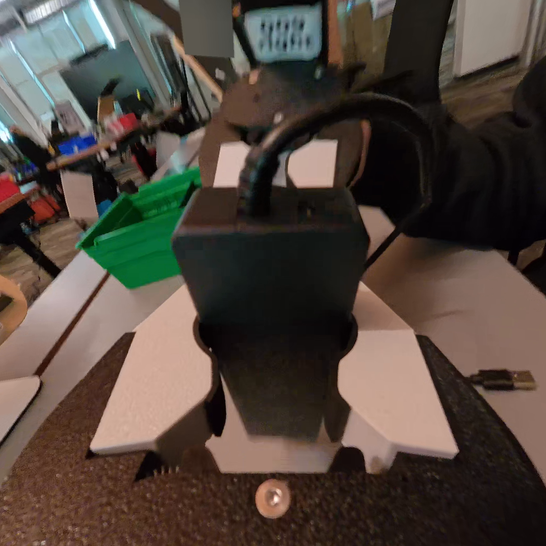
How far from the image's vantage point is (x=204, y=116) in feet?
16.829

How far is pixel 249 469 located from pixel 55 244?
4369mm

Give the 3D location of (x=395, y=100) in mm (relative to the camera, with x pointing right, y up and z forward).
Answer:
(30, 41, 75)

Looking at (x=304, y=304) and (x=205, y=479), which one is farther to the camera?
(x=304, y=304)

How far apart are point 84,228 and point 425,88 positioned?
3.753 m

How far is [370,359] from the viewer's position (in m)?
0.081

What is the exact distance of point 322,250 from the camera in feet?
0.224

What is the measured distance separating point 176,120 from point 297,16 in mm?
5244

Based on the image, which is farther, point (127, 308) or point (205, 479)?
point (127, 308)

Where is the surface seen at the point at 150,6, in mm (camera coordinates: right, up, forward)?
(-334, 724, 878)

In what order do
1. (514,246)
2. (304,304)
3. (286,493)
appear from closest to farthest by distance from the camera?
1. (286,493)
2. (304,304)
3. (514,246)

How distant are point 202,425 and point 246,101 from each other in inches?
7.10

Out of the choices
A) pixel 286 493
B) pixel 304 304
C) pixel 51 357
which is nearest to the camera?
pixel 286 493

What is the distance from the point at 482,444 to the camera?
0.058 m

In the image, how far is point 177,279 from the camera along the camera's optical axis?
0.475m

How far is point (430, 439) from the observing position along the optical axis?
0.195ft

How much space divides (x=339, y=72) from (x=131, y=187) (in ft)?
2.521

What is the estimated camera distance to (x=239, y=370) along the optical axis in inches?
4.04

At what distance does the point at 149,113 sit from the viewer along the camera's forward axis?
4606 mm

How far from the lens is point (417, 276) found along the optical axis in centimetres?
30.8

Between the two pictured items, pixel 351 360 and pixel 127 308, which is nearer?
pixel 351 360

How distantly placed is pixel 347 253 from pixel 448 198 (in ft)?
0.937

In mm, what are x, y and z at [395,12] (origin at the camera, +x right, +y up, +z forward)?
(483, 1012, 1244)
